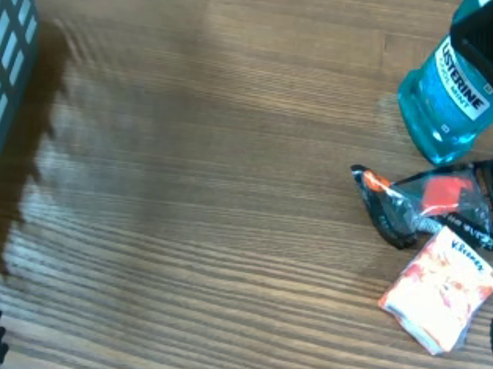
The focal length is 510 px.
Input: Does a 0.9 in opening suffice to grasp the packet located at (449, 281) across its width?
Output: nope
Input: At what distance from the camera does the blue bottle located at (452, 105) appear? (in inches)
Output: Somewhere near 14.2 in.
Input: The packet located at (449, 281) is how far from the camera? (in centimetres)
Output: The depth is 34.7 cm.
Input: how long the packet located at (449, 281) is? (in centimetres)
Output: I'd guess 7.4 cm.
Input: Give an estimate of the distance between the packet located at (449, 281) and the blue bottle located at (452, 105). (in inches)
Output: About 4.8 in.
